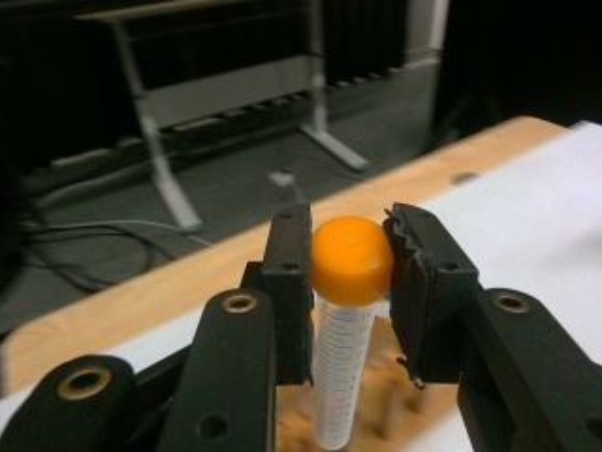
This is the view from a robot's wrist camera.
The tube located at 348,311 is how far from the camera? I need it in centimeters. 9.2 centimeters
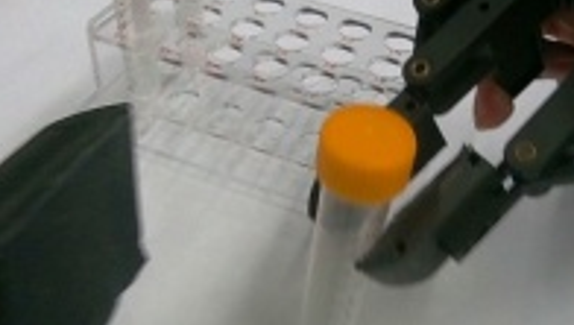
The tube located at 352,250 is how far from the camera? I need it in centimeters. 14.9 centimeters
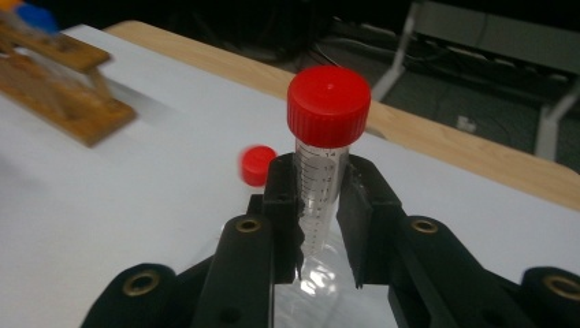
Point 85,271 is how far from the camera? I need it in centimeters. 23.8 centimeters
